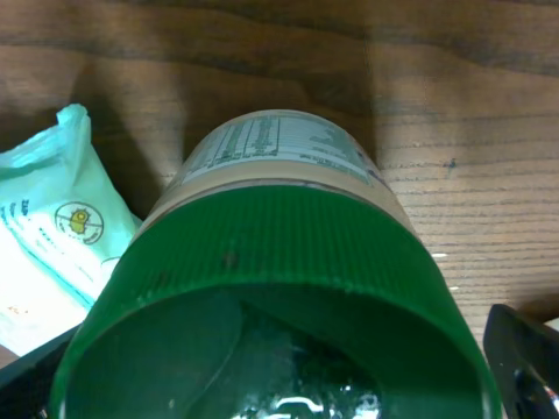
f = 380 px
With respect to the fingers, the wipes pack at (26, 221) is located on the left.
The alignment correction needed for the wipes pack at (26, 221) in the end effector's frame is 0.071 m to the left and 0.025 m up.
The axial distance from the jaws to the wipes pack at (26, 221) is 0.019 m.
